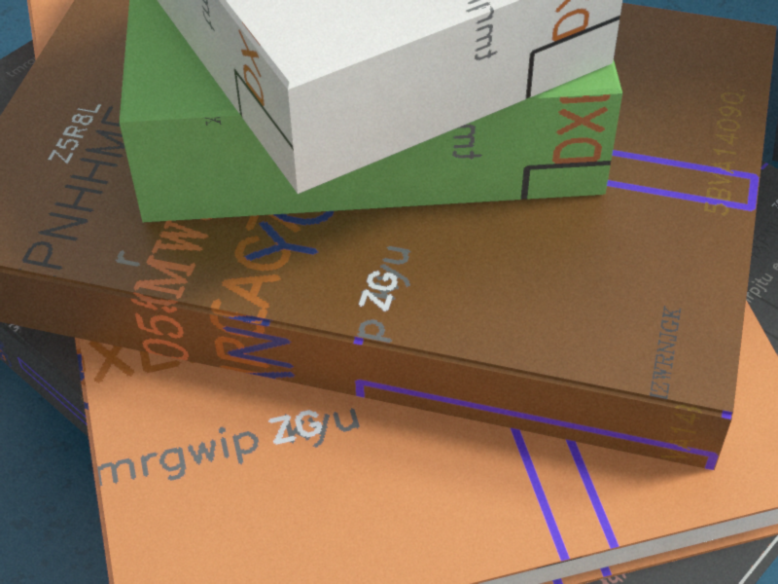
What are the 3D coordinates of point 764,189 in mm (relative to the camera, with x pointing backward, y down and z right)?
(-340, -27, 97)

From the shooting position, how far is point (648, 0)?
424 millimetres

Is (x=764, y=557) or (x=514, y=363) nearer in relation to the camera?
(x=514, y=363)

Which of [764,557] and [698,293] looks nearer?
[698,293]

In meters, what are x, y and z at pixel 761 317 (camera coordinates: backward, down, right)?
(-0.314, 0.006, 0.089)

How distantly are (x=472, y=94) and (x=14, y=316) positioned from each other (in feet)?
0.382

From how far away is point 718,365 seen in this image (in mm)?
264

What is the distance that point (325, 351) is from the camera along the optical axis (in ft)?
0.903

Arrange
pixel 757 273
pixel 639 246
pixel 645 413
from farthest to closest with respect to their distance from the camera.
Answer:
1. pixel 757 273
2. pixel 639 246
3. pixel 645 413

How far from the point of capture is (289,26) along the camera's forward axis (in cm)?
24.0

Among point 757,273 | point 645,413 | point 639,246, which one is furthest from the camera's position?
point 757,273

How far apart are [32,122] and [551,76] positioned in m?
0.126

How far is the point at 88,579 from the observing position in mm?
297

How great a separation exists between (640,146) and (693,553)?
9.3 centimetres

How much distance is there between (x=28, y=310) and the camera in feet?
0.959

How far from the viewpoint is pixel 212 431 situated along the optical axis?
280 mm

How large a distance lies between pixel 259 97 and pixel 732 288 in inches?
4.22

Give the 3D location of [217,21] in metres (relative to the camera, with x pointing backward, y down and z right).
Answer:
(-0.253, -0.052, -0.033)

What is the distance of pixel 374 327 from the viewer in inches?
10.69

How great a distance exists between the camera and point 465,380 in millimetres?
270

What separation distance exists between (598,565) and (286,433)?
0.071 m

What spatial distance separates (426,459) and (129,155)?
0.089 meters
